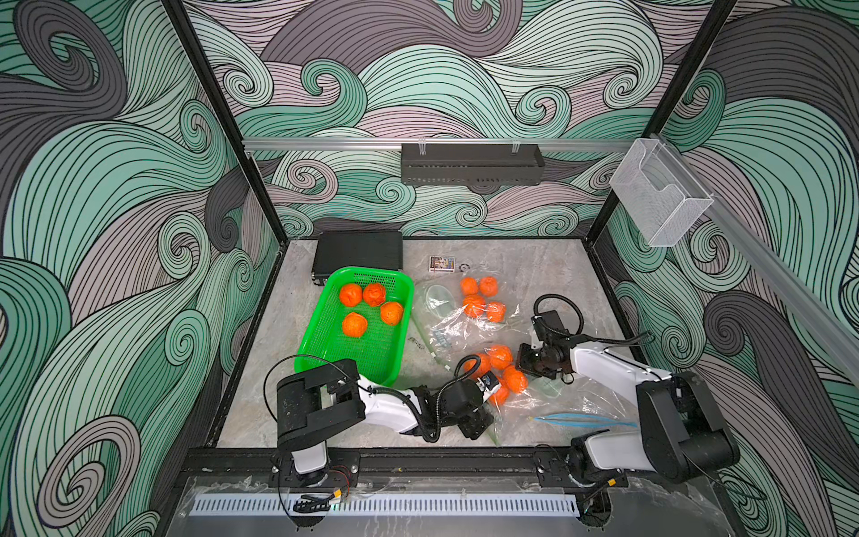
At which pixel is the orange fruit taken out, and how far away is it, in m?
(350, 294), 0.987 m
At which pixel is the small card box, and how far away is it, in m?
(437, 264), 1.135 m
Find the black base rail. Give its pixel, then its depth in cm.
(342, 465), 74.2 cm
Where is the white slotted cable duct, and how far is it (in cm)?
(352, 505), 70.9 cm
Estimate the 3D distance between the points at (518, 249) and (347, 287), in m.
0.638
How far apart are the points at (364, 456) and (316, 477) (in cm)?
16.1
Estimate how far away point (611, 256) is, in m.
1.156
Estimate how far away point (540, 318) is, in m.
0.746
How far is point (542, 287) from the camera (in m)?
1.092
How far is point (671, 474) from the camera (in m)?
0.432
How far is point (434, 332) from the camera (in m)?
0.972
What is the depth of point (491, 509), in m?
0.704
